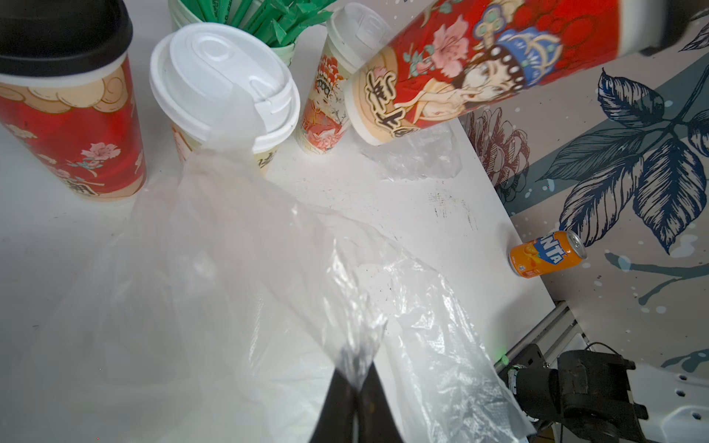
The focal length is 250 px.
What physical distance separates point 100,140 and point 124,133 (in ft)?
0.06

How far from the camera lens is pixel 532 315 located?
50.9 centimetres

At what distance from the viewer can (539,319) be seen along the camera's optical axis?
516 millimetres

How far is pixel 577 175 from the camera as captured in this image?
0.54 metres

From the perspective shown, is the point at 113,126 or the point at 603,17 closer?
the point at 603,17

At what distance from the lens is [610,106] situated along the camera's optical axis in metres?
0.48

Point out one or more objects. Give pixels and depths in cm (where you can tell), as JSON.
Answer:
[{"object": "tilted black-lidded red cup", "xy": [442, 76], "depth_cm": 15.6}, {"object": "clear bag", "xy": [229, 268]}]

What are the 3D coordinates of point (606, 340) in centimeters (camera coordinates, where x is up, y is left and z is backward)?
(-25.0, -54.5, -53.4)

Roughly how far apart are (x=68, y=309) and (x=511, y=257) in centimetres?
66.8

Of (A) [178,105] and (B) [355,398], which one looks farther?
(A) [178,105]

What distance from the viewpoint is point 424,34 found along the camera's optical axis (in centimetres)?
15.4

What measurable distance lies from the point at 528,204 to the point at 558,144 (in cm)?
14.4

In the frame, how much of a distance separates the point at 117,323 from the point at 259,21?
0.27m

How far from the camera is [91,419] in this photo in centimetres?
19.0

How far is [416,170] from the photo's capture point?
0.49 meters

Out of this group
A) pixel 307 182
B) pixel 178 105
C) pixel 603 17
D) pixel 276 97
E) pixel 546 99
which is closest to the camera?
pixel 603 17

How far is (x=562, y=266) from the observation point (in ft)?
1.54

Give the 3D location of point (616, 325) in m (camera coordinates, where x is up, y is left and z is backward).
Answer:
(-0.212, -0.547, -0.516)
